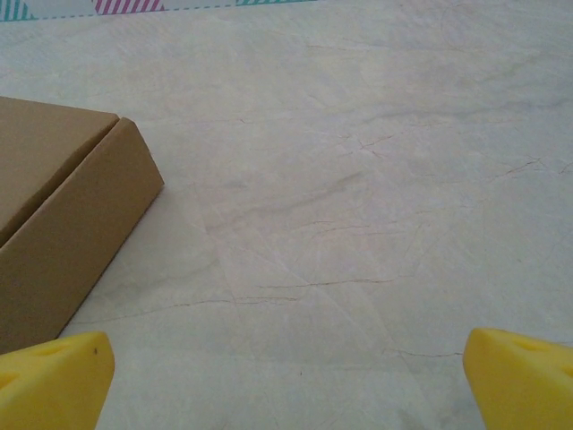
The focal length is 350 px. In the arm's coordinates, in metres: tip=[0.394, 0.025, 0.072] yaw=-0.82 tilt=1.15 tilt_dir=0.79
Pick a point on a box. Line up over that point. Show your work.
Box: at (81, 178)
Going straight down, the gripper lands at: (300, 399)
Error right in the image: about -0.094 m
Error up in the image: about 0.081 m
Image right, in the arm's axes = (cos(yaw), sin(yaw)) = (cos(-0.82), sin(-0.82)) = (0.682, -0.731)
Image up, in the arm's axes = (-sin(yaw), cos(yaw)) = (0.731, 0.682)
Move = error right * image right + error up * image up = -0.094 * (0.682, -0.731) + 0.081 * (0.731, 0.682) = (-0.005, 0.124) m
Goal = tip + move = (0.394, 0.025) + (-0.005, 0.124) = (0.389, 0.149) m
Length of the move = sqrt((-0.005)^2 + 0.124^2) = 0.124 m
Lined up already (within 0.02 m)? 0.124 >= 0.02, so no
